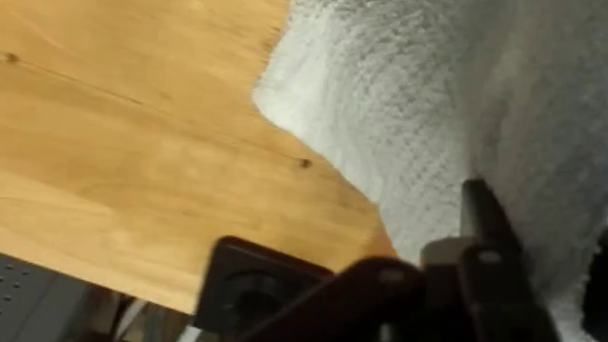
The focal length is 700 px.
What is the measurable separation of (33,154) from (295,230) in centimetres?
14.8

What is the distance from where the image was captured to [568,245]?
0.434 ft

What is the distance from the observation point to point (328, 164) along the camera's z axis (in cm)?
36.3

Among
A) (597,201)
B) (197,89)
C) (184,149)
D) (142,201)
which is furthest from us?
(142,201)

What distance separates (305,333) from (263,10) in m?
0.232

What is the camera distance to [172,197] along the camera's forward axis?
15.77 inches

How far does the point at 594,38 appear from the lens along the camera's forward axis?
0.133m

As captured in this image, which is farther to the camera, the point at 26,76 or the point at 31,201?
the point at 31,201

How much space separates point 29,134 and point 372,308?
0.326 meters

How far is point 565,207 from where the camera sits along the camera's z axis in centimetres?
13.5

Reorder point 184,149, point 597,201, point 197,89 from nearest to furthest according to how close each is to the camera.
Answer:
point 597,201, point 197,89, point 184,149

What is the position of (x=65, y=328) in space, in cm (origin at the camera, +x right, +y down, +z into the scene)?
(-34.5, 22.9, 109.3)

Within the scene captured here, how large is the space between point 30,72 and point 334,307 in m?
0.299

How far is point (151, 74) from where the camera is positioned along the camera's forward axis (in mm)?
352

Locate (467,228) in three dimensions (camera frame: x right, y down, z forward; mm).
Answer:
(37, 13, 157)

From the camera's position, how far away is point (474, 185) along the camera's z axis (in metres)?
0.161

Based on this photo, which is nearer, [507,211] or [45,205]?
[507,211]

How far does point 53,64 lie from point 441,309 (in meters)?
0.292

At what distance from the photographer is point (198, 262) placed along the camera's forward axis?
42.9 centimetres

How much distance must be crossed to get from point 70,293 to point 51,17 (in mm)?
860

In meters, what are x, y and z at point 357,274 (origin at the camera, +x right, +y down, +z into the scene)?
(0.009, 0.018, 0.121)

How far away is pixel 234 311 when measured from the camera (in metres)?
0.428

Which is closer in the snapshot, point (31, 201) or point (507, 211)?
point (507, 211)
